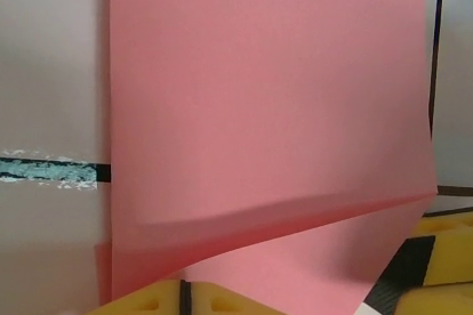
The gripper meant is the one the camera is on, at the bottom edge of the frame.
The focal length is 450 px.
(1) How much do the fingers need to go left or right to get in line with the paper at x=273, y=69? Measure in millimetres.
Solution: 24 mm right
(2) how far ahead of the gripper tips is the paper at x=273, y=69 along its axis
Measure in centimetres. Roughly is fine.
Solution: Approx. 5 cm
